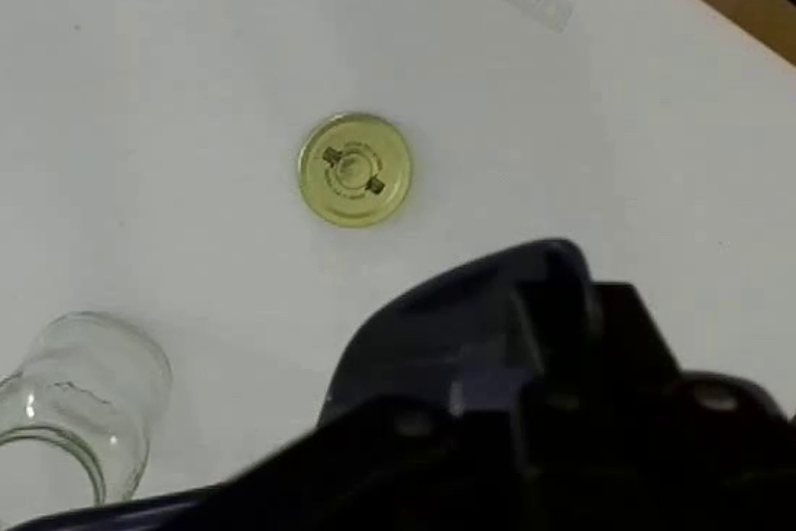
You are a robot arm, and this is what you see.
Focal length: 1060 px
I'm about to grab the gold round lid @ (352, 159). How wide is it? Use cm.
6.6
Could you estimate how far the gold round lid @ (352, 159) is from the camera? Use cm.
61.8
